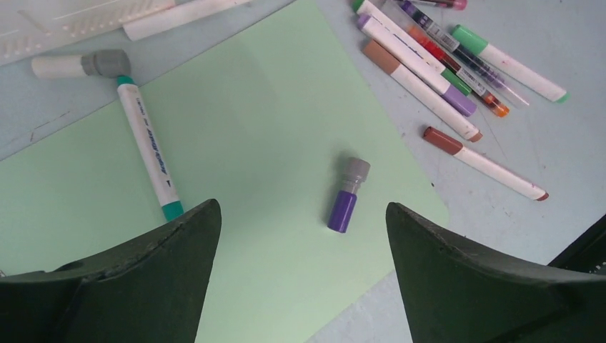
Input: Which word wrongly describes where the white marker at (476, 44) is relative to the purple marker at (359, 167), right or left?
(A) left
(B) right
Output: (A) left
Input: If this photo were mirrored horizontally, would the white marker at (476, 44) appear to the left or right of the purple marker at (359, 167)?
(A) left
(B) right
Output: (A) left
